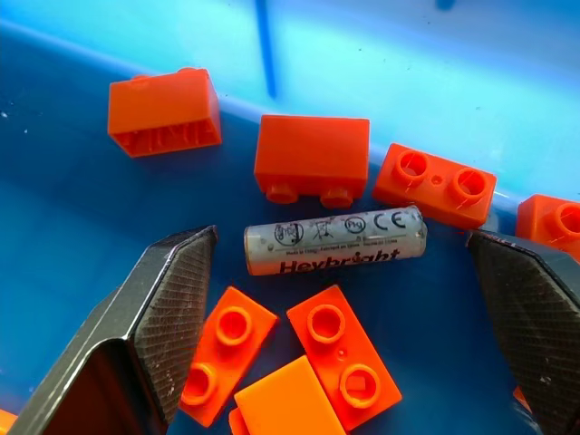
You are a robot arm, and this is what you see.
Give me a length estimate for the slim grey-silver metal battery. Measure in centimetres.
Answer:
~5.2cm
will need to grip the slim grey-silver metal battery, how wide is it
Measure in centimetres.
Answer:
~1.4cm
